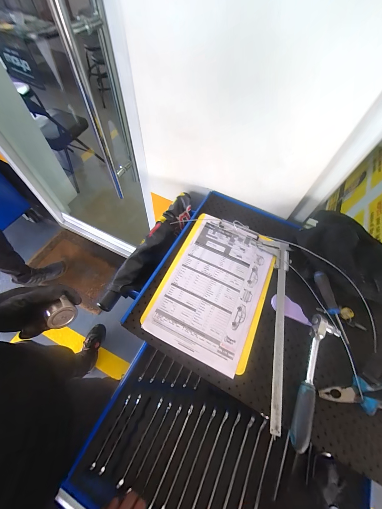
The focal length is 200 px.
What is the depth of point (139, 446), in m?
0.45
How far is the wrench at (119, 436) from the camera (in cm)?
46.2
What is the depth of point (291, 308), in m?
0.45
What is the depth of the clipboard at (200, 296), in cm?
48.4
